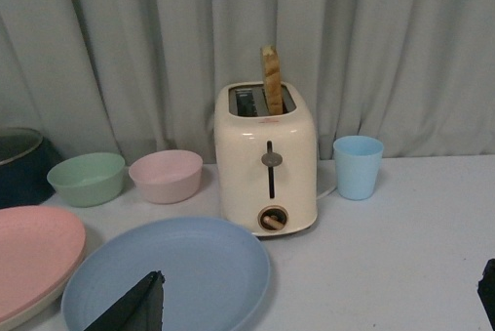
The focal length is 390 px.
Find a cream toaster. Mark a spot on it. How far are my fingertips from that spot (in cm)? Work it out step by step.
Where the fingertips would meet: at (304, 273), depth ≈ 10.0 cm
Cream toaster: at (265, 173), depth ≈ 47.7 cm
Forward = object depth - fingertip depth = 47.7 - 10.0 = 37.7 cm
Right of the fingertips ≈ -1.9 cm
Down from the fingertips ≈ -3.8 cm
Straight-line distance = √(forward² + right² + down²) = √(37.7² + (-1.9)² + (-3.8)²) = 37.9 cm
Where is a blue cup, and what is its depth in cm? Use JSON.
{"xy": [358, 167], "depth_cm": 57.9}
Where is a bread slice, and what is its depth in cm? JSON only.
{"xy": [271, 80], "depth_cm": 51.1}
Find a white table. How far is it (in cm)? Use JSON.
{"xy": [400, 269], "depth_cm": 48.1}
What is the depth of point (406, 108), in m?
0.670
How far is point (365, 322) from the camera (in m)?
0.413
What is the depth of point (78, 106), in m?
0.652
